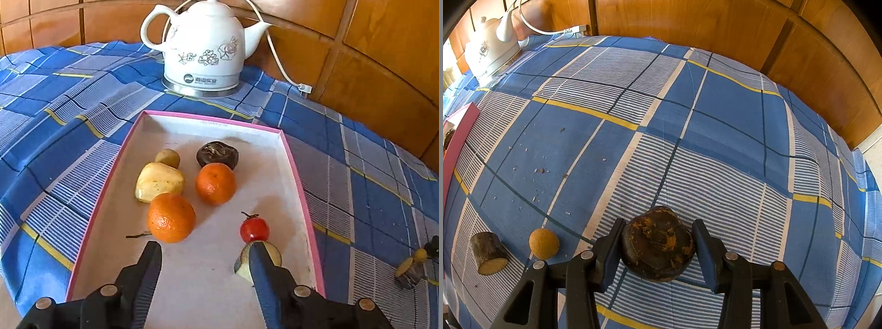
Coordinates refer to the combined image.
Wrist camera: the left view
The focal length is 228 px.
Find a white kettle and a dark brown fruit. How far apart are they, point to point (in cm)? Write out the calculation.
White kettle: at (206, 44), depth ≈ 31.0 cm
Dark brown fruit: at (218, 154), depth ≈ 24.0 cm
Gap across the image ≈ 19.2 cm
Depth gap = 31.0 - 24.0 = 7.0 cm
Total distance = √(gap across the image² + depth gap²) = √(19.2² + 7.0²) = 20.4 cm
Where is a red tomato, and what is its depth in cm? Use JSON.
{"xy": [254, 230], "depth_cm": 18.8}
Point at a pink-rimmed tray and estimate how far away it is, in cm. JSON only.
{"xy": [274, 176], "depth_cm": 26.2}
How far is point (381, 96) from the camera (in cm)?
39.5
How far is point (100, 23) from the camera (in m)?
0.527
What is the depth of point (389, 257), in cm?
21.3
